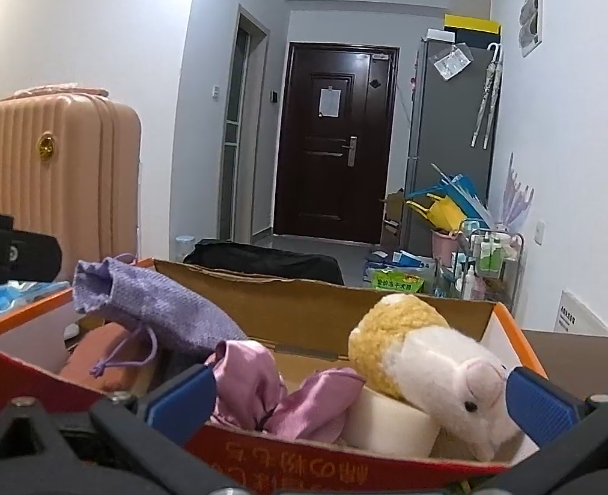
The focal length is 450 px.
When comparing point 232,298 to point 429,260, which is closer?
point 232,298

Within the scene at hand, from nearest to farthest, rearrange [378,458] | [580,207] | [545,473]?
1. [545,473]
2. [378,458]
3. [580,207]

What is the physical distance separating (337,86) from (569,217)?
3.620 meters

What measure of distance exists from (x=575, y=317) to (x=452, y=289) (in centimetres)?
98.1

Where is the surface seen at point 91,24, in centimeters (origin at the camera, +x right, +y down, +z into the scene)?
(-154.6, -156.2, 262.8)

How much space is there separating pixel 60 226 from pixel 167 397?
412mm

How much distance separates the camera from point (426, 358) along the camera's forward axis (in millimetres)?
224

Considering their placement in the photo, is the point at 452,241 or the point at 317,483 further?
the point at 452,241

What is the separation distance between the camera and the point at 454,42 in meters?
2.637

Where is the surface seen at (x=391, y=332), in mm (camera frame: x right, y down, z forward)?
(49, 48, 247)

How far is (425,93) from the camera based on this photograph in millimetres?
2732

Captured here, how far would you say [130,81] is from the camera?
8.619 feet

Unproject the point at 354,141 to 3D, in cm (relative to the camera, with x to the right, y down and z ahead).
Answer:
(51.3, -110.4, 456.8)

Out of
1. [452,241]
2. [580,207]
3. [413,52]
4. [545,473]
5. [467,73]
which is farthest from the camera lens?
[413,52]

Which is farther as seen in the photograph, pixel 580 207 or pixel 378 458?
pixel 580 207

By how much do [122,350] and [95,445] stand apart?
15.5cm

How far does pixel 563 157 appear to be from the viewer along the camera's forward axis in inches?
54.40

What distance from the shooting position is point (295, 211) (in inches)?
191.07

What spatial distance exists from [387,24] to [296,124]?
4.719 ft

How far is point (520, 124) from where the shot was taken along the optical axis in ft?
6.647

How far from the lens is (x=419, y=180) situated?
2.855 m

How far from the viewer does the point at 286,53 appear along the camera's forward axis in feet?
14.776

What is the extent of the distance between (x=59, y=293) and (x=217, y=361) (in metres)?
0.149
